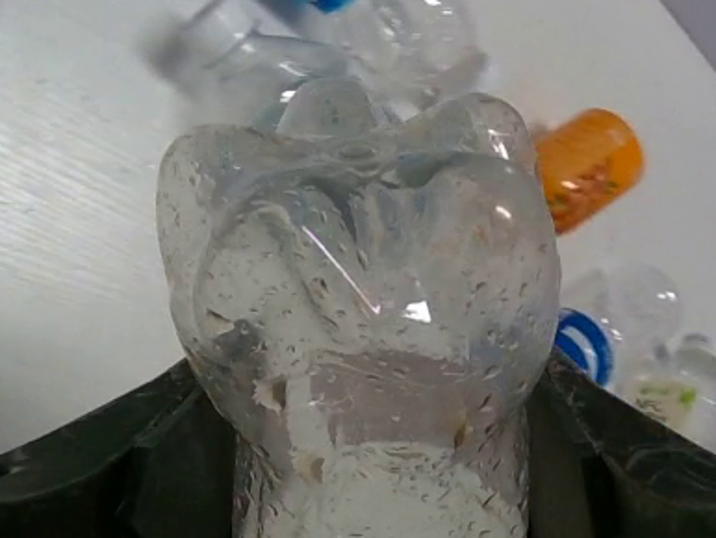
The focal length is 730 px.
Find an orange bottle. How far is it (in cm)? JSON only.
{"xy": [590, 158], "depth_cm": 46.0}
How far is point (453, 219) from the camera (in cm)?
10.8
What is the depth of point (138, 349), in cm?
32.8
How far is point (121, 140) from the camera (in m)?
0.323
